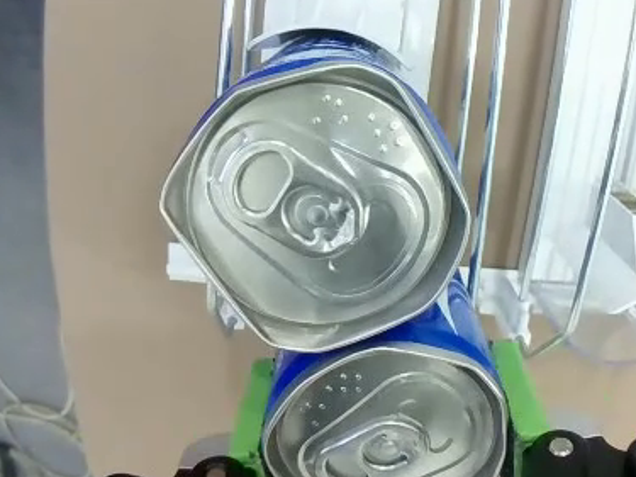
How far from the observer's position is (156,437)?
30.5 centimetres

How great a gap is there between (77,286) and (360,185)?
0.209m

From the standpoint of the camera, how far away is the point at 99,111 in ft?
0.794

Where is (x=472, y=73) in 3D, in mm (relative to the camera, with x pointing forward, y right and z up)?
(225, 59, 63)

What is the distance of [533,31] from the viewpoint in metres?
0.220

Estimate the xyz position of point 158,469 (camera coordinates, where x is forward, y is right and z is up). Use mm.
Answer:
(315, -88, -127)

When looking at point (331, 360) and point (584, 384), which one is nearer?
point (331, 360)

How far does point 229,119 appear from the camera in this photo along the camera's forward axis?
0.330 ft

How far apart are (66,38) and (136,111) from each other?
43 mm

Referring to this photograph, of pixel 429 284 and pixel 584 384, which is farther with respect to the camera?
pixel 584 384

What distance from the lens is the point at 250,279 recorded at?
0.112 metres

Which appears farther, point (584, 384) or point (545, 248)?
point (584, 384)

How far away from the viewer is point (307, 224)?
0.107 m

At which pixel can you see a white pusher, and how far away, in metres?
(363, 2), 0.209 metres

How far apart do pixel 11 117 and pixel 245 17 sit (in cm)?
113.6

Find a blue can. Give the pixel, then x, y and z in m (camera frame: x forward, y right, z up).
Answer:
(387,455), at (0.117, 0.013, -0.043)

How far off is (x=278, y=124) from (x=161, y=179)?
16.1 centimetres

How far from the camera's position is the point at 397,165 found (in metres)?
0.103

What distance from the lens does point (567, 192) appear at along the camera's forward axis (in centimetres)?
23.7
